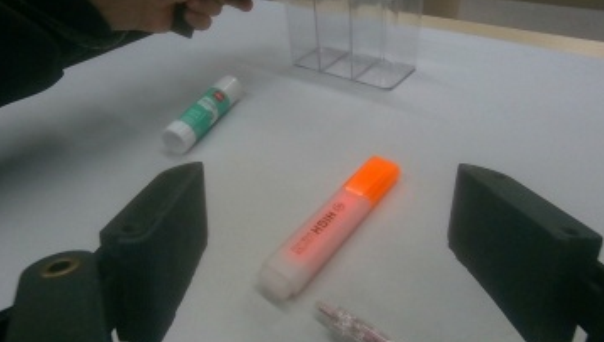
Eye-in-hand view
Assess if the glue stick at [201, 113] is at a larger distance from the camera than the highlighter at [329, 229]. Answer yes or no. yes
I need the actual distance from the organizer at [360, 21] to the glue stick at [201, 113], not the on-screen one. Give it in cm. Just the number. 16.3
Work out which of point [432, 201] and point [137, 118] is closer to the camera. point [432, 201]
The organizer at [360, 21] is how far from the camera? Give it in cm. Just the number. 32.5
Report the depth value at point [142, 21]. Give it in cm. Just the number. 32.2
